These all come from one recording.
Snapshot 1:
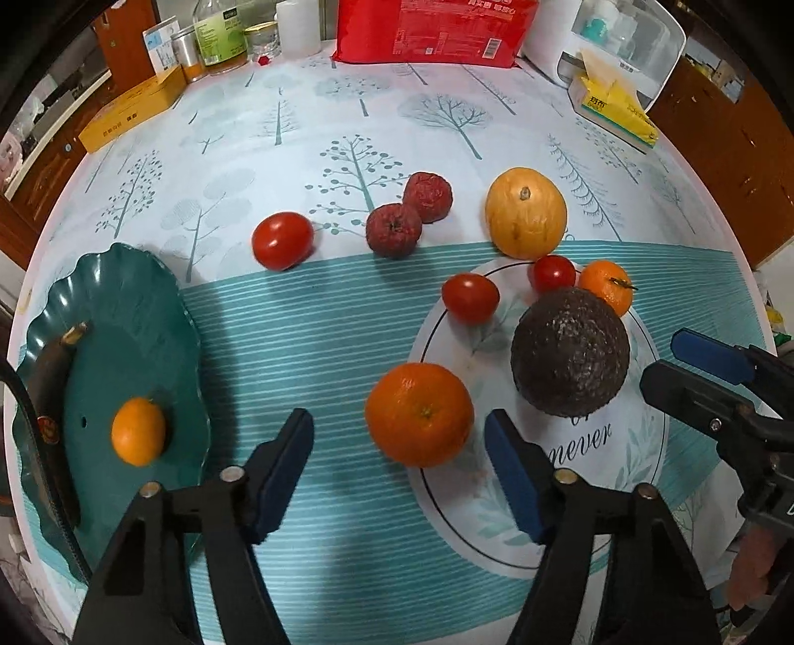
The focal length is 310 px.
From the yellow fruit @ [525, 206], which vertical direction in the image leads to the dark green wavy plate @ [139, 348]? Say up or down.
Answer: down
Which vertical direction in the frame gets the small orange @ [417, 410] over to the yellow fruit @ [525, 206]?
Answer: up
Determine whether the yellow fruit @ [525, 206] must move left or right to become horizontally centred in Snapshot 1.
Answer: left
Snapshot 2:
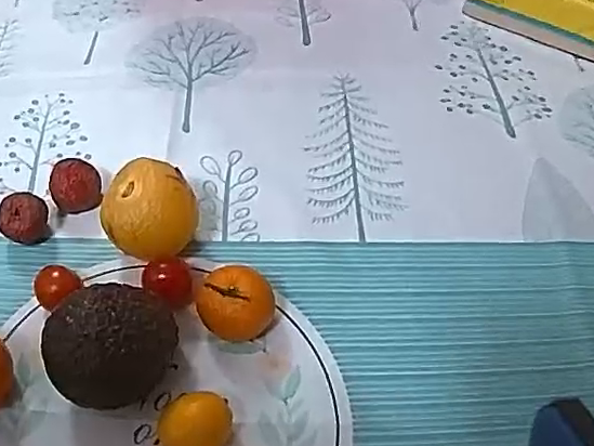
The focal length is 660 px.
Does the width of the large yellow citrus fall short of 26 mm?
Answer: no
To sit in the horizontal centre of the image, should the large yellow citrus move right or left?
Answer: right
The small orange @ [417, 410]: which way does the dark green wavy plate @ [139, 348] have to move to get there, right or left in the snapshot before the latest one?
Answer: right
